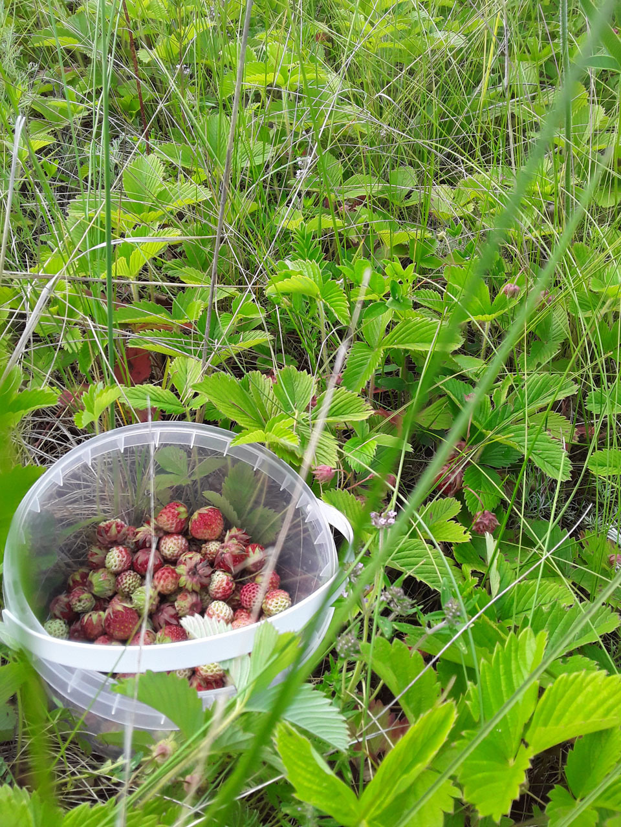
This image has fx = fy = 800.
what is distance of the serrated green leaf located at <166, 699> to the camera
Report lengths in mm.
340 millimeters

